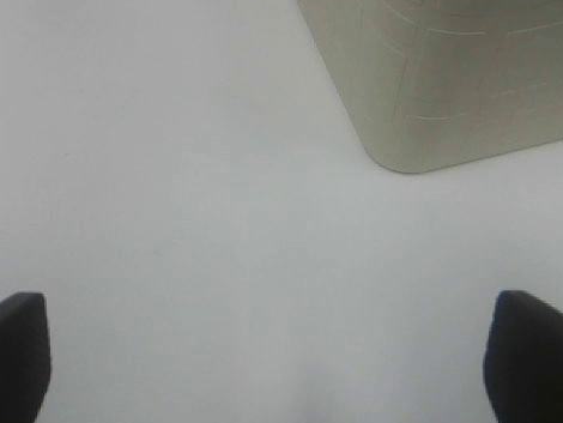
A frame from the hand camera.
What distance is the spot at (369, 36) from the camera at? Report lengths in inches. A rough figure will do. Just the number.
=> 13
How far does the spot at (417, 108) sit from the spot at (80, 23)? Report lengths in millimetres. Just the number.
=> 288
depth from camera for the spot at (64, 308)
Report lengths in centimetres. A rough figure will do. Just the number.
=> 35
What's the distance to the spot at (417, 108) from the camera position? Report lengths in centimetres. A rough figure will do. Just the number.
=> 34
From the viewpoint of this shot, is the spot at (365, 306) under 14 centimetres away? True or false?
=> false
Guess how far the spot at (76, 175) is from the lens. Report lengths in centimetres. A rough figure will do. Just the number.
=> 40
